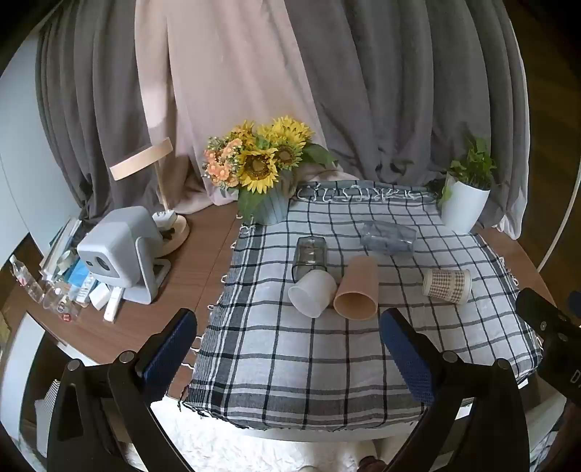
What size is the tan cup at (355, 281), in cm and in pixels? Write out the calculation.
Real span ~ 11.3 cm
Edges: (355, 256), (355, 320)
Span in the image = 320 - 256 = 64 px
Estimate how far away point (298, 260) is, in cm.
40.6
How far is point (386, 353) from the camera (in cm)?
30.1
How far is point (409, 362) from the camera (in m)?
0.069
